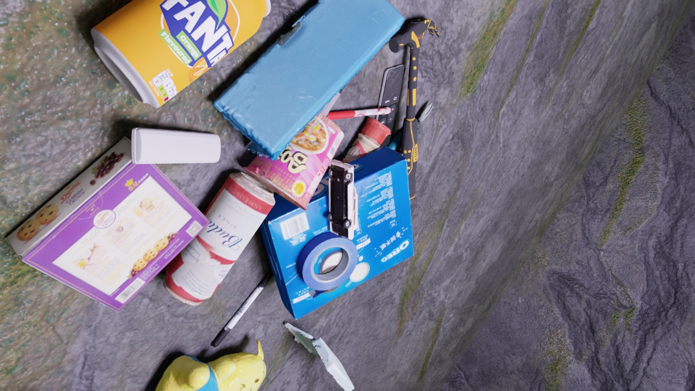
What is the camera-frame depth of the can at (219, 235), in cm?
62.7
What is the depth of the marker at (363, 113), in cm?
74.5
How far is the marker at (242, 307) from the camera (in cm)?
80.7
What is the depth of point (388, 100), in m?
0.805
